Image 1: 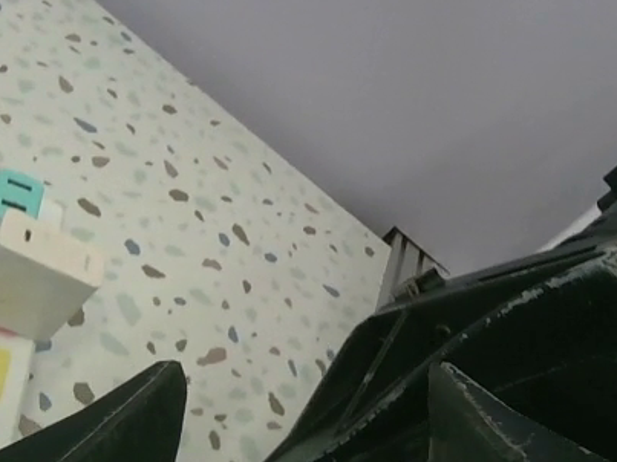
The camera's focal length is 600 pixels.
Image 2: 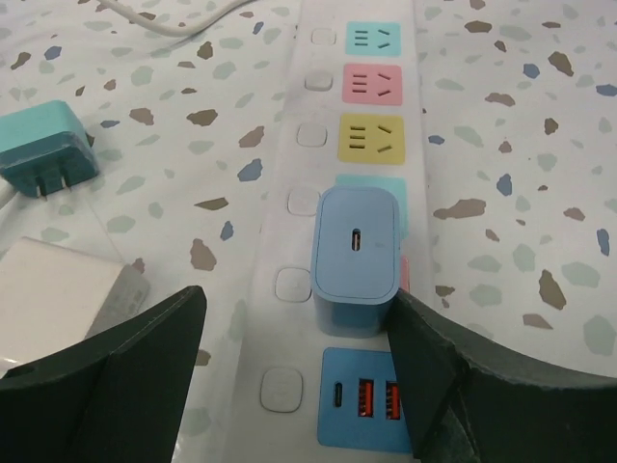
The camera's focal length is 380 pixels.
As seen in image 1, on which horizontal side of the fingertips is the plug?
left
